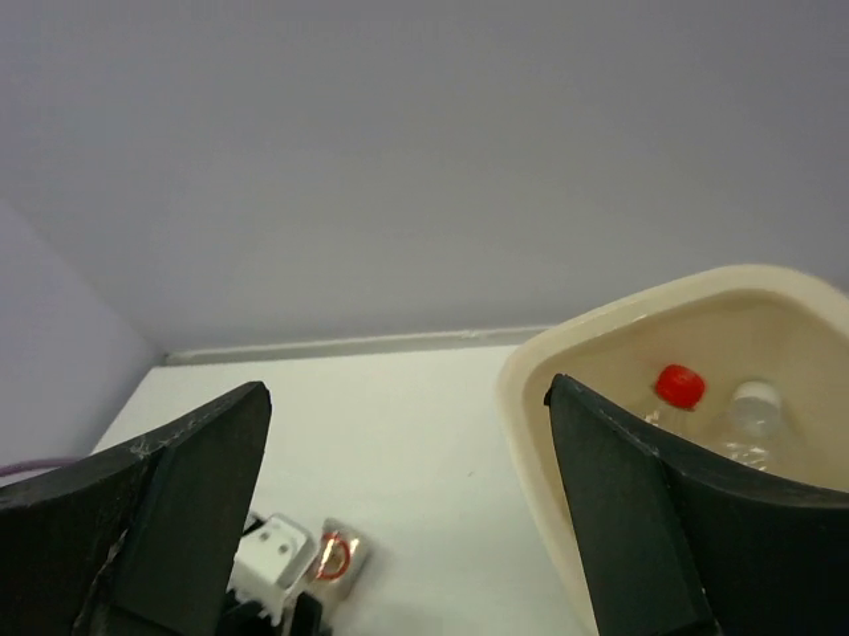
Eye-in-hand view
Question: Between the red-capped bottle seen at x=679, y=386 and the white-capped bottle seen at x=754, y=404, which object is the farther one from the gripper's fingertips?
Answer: white-capped bottle

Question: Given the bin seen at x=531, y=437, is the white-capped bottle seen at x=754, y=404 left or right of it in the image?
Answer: right

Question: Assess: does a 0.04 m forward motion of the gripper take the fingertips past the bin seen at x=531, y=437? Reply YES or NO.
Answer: NO

